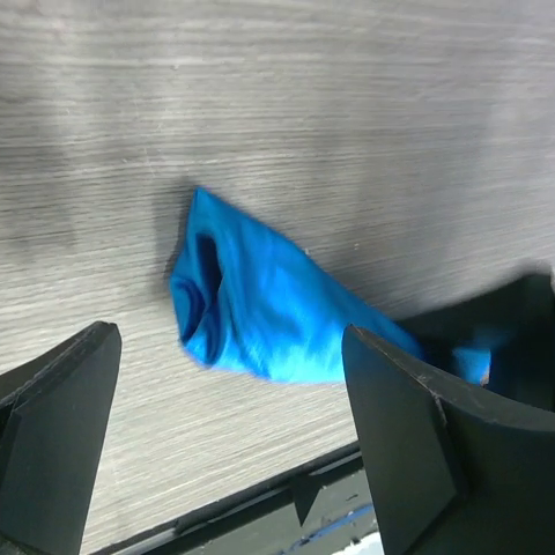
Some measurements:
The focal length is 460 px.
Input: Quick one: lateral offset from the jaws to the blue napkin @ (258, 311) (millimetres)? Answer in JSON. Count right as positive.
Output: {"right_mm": 11}
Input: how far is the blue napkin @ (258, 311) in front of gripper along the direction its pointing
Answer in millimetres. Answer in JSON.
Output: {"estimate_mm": 34}
